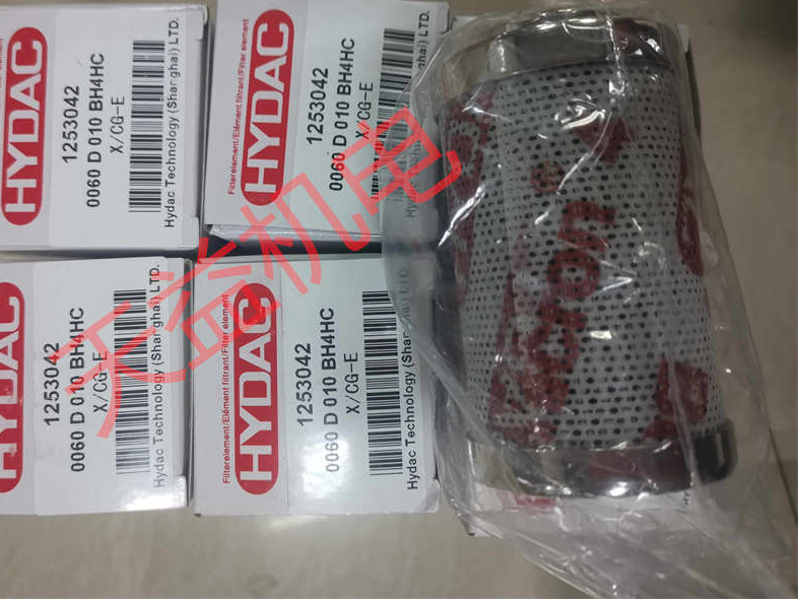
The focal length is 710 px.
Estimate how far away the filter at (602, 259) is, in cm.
15.0
